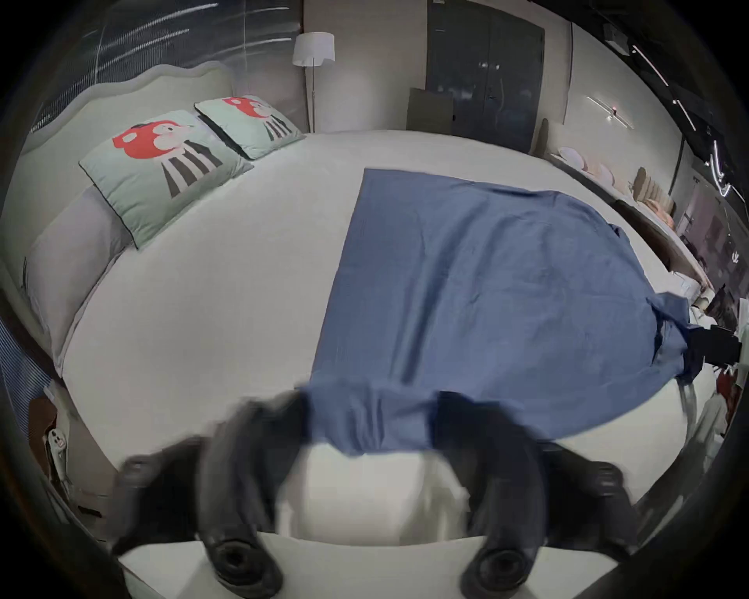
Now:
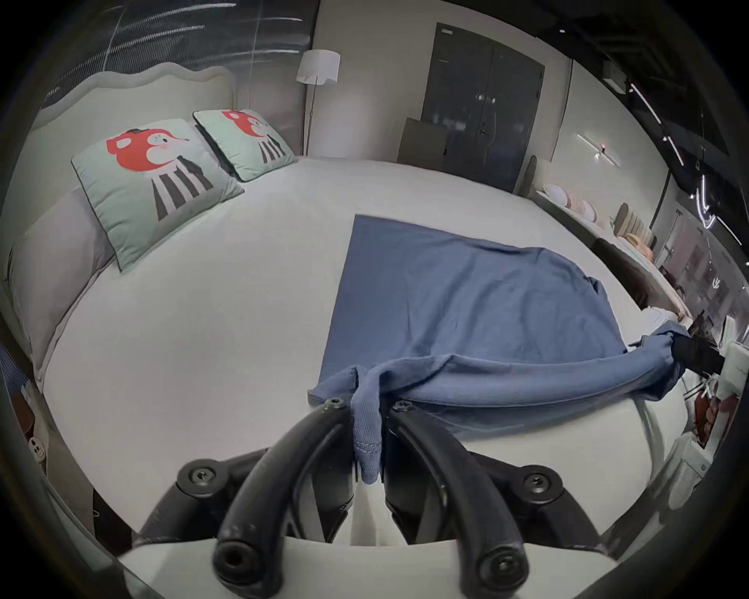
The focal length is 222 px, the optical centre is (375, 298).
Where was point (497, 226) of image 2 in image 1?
[511, 176]
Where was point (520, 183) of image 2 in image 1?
[535, 146]
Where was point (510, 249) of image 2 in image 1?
[525, 192]
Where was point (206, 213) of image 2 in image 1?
[218, 188]
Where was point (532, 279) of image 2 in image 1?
[550, 218]
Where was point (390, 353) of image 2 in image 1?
[404, 273]
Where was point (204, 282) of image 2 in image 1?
[218, 239]
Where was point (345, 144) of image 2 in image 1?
[351, 121]
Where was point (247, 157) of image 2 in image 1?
[253, 137]
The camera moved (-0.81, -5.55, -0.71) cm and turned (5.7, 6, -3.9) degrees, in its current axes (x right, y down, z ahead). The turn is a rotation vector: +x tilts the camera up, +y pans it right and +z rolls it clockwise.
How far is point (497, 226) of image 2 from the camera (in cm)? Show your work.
Match in image 1: (511, 176)
Lens distortion: too large to triangulate
Depth ≈ 55.3 cm
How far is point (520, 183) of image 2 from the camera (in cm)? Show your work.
Match in image 1: (535, 146)
Lens distortion: too large to triangulate
Depth ≈ 235.3 cm
